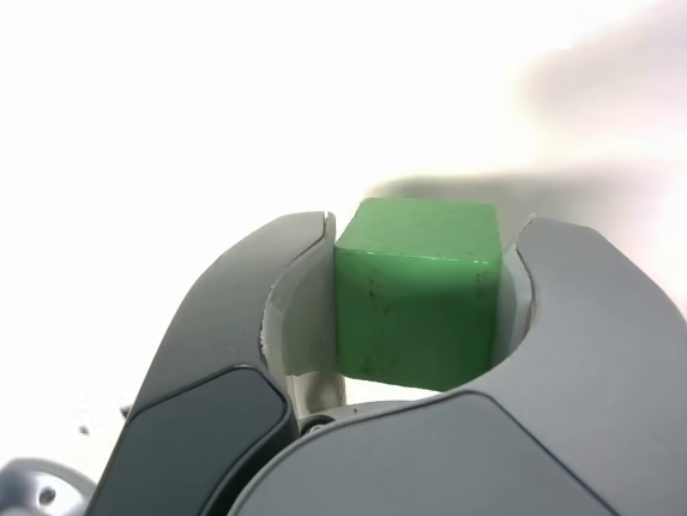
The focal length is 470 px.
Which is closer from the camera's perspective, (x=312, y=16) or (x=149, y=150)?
(x=312, y=16)

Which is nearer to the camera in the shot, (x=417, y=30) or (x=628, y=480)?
(x=628, y=480)

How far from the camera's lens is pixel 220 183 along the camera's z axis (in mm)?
213

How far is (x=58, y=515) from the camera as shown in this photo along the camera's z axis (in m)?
0.323

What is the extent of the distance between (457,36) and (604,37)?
4.9 cm

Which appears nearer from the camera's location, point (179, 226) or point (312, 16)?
point (312, 16)

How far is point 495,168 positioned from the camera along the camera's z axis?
186 mm

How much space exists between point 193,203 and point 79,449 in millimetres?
220

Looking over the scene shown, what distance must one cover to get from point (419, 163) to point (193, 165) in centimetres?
10.1

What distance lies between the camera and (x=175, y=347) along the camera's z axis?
79 millimetres

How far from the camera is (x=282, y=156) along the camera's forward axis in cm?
20.1

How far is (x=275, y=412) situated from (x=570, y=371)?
42mm

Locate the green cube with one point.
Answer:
(416,291)

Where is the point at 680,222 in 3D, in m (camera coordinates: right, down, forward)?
(0.129, -0.014, 0.180)

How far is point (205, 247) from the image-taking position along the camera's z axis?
0.229m

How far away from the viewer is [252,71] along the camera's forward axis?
189 mm

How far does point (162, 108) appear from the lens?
203 mm

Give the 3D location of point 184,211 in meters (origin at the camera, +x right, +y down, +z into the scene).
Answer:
(-0.076, -0.022, 0.222)
